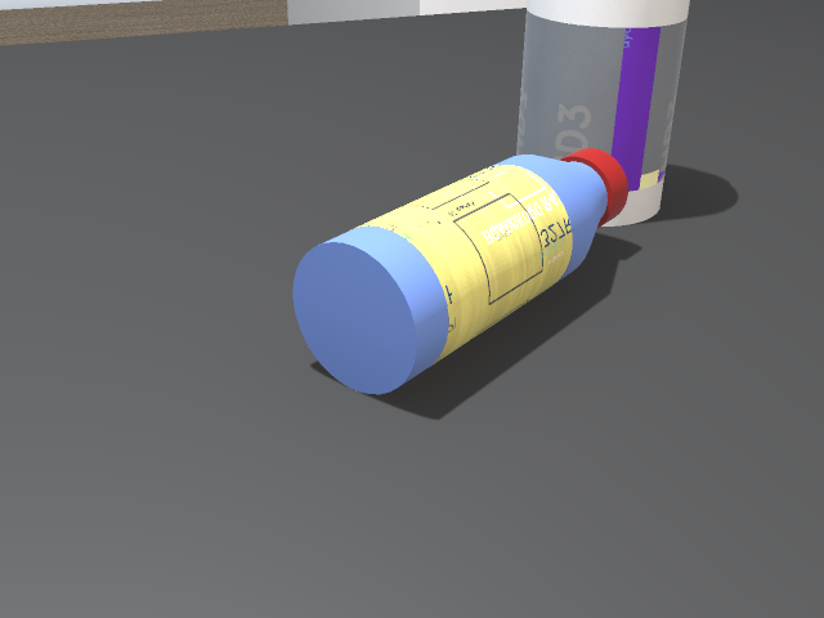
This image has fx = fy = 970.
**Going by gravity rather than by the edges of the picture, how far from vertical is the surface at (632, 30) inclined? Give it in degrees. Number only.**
1

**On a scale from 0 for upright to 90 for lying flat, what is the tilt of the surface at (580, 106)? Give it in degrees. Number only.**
0

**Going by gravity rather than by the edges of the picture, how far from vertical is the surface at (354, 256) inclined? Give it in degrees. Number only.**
0

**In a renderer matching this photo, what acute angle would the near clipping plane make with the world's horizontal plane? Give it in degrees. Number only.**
62

